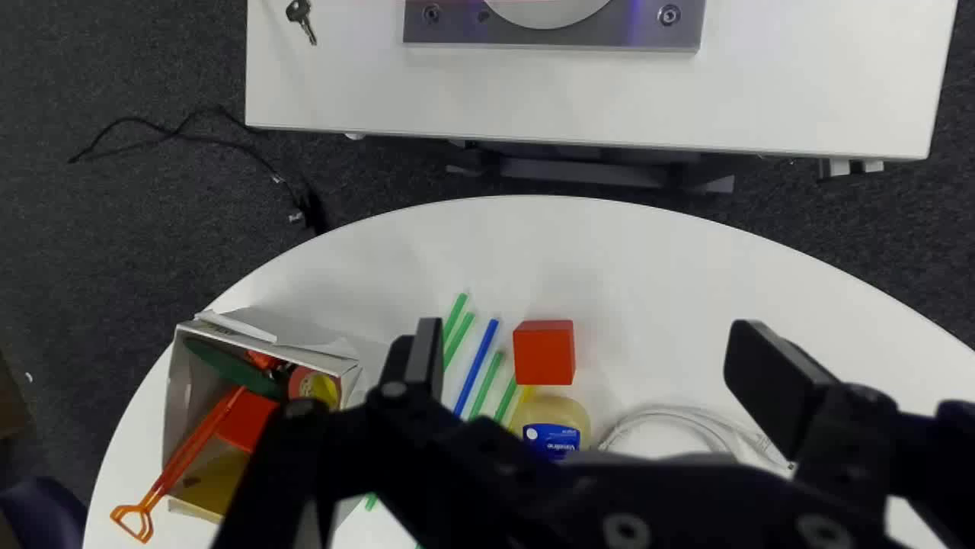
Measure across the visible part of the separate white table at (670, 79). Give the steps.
Actual size ≈ 62.8 cm
Edges: (246, 79), (941, 79)
Apparent size = 941 − 246 = 695 px
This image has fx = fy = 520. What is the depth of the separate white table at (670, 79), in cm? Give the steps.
Depth = focal length × actual size / apparent size = 520 × 62.8 / 695 = 47.0 cm
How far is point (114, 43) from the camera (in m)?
1.47
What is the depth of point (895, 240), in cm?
107.1
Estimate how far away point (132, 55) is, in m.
1.46
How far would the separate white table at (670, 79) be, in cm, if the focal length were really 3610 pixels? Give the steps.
Depth = focal length × actual size / apparent size = 3610 × 62.8 / 695 = 326.2 cm
